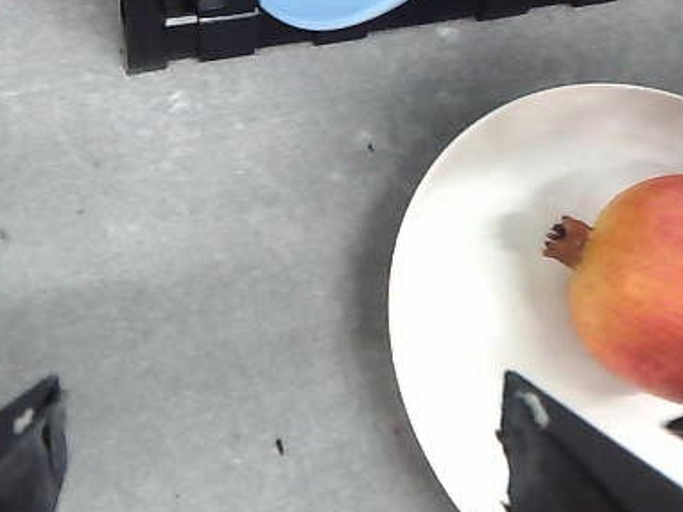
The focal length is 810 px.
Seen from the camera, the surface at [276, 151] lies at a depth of 33 cm.
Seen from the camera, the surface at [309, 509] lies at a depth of 29 cm.
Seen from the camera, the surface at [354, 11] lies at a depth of 28 cm.
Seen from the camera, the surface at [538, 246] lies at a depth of 33 cm.
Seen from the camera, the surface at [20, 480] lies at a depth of 10 cm.
